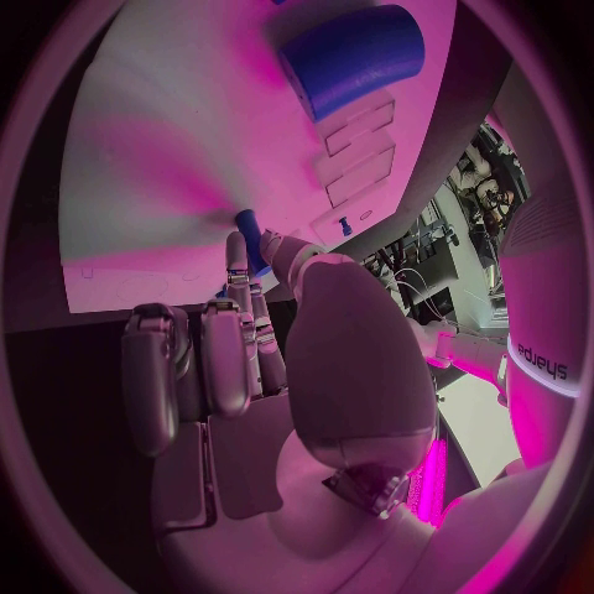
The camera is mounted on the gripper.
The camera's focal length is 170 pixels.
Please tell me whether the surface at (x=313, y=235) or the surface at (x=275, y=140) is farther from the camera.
surface at (x=313, y=235)
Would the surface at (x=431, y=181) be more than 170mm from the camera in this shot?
yes
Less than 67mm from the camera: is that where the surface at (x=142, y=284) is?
no
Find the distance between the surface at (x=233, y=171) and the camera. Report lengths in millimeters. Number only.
94
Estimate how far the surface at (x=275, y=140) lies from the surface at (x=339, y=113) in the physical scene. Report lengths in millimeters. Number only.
46
